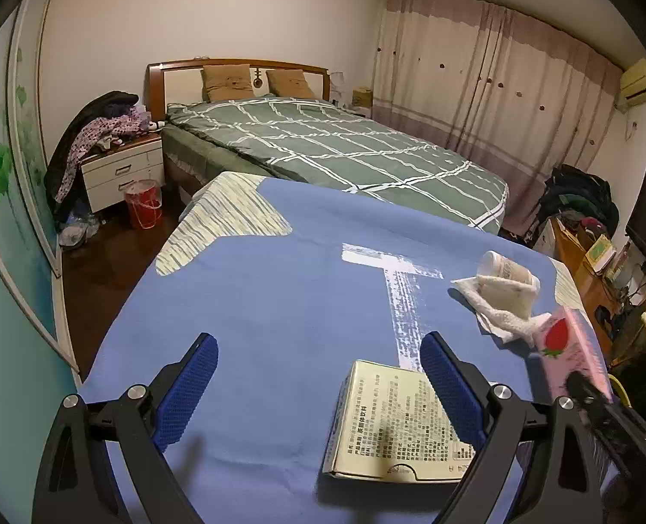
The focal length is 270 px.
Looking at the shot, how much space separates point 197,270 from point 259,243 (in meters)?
0.07

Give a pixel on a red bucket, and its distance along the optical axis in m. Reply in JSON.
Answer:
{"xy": [143, 201], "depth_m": 1.313}

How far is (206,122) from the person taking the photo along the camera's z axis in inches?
52.60

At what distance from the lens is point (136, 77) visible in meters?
1.19

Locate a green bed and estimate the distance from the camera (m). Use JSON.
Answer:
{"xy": [339, 154], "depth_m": 1.165}

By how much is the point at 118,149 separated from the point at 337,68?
98.39 inches

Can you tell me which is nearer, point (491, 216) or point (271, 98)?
point (491, 216)

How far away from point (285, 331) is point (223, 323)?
0.05 metres

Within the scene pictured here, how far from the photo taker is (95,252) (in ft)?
3.88

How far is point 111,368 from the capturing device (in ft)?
0.44

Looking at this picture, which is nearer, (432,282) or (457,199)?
(432,282)

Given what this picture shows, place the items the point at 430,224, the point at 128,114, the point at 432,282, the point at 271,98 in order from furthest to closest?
the point at 271,98 → the point at 128,114 → the point at 430,224 → the point at 432,282

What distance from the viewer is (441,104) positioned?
7.688 feet

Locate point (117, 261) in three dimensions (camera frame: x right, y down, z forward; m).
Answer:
(-1.168, -0.010, 1.181)

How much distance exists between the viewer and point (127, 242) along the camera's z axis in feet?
4.26

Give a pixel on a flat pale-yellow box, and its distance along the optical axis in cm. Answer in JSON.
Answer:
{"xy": [397, 421], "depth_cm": 12.3}

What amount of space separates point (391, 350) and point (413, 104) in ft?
10.48

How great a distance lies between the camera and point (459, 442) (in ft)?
0.37

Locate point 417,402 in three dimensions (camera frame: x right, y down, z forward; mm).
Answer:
(56, 82, 133)

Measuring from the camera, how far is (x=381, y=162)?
47.10 inches
